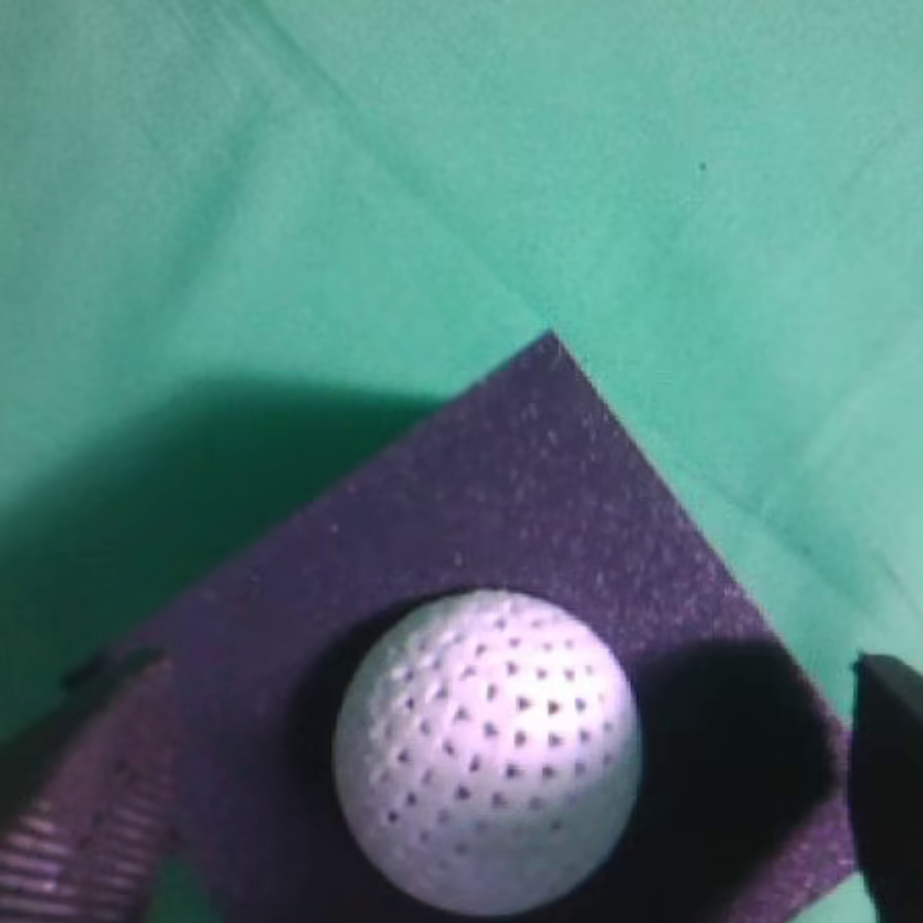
(1) Could you tell me whether the ball would fit into a gap 0.67 in wide? Reply YES or NO.
Solution: NO
(2) At what distance from the camera does the ball appear, in inches? Just the number.
Solution: 4.8
